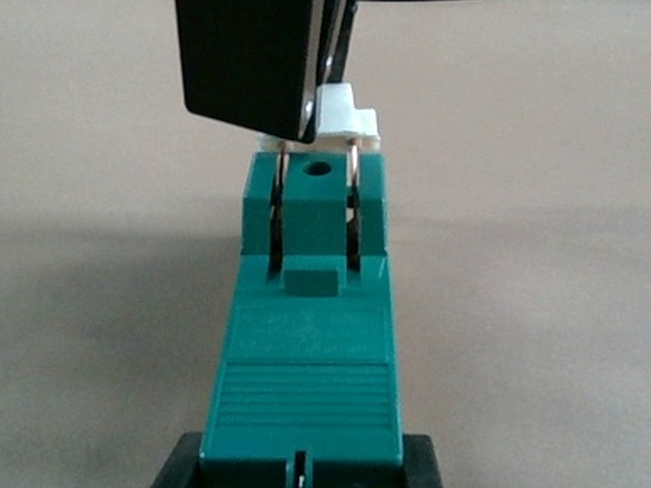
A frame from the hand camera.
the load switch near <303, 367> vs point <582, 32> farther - point <582, 32>
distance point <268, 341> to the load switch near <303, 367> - 0.012 m
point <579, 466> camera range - 0.166 m
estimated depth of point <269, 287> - 0.177 m
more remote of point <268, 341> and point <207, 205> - point <207, 205>
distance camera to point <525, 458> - 0.169 m
